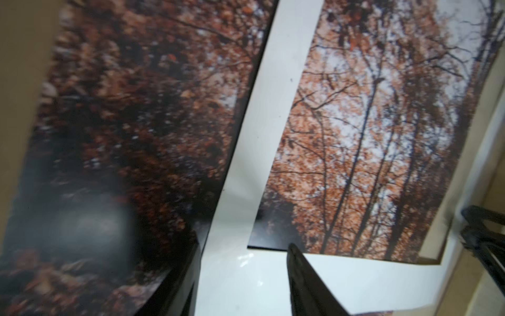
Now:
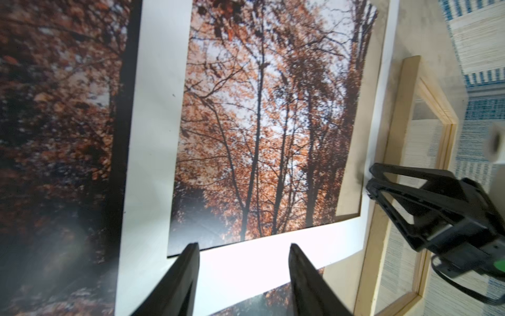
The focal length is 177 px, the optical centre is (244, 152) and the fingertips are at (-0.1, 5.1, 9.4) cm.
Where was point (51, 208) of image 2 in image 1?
[173, 197]
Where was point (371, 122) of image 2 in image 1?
[476, 157]
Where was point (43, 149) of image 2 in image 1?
[178, 142]
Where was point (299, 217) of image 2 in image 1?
[378, 253]
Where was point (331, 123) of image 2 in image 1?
[435, 154]
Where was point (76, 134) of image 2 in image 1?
[204, 132]
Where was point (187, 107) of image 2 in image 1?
[297, 117]
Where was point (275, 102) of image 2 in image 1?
[381, 122]
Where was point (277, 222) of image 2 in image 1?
[355, 253]
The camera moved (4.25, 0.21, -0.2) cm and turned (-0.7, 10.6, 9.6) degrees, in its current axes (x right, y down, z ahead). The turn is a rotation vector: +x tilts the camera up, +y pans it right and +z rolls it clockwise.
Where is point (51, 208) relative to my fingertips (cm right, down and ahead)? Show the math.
Same point in image 1: (173, 197)
Lens distortion: small
Corrected for the turn = (173, 197) rotated by (0.7, -10.6, -9.6) degrees = (142, 214)
Disparity in x = 142 - 51 = 91 px
Pixels from centre = 142 - 244 = -102 px
Depth = (focal length · move right - pixels from centre · move ahead) / disparity = (177 · 4.25 - (-102) · (-0.2)) / 91 = (752.25 - 20.4) / 91 = 731.85 / 91 = 8.0 cm
Right of the camera = (x - centre x) · depth / focal length = (51 - 244) · 8.0 / 177 = -8.7 cm
Down from the camera = (y - centre y) · depth / focal length = (208 - 152) · 8.0 / 177 = 2.5 cm
Offset = (right, down, depth) - fingertips = (-8.7, 2.5, 8.0) - (-0.1, 5.1, 9.4) = (-8.6, -2.6, -1.4) cm
Between the fingers? no
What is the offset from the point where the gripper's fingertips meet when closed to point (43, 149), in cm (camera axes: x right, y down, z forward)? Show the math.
Same point in image 1: (178, 142)
Lens distortion: small
Corrected for the turn = (178, 142) rotated by (0.7, -10.6, -9.6) degrees = (137, 154)
Disparity in x = 137 - 43 = 94 px
Pixels from centre = 137 - 244 = -107 px
Depth = (focal length · move right - pixels from centre · move ahead) / disparity = (177 · 4.25 - (-107) · (-0.2)) / 94 = (752.25 - 21.4) / 94 = 730.85 / 94 = 7.8 cm
Right of the camera = (x - centre x) · depth / focal length = (43 - 244) · 7.8 / 177 = -8.9 cm
Down from the camera = (y - centre y) · depth / focal length = (149 - 152) · 7.8 / 177 = -0.1 cm
Offset = (right, down, depth) - fingertips = (-8.9, -0.1, 7.8) - (-0.1, 5.1, 9.4) = (-8.8, -5.2, -1.6) cm
Between the fingers? no
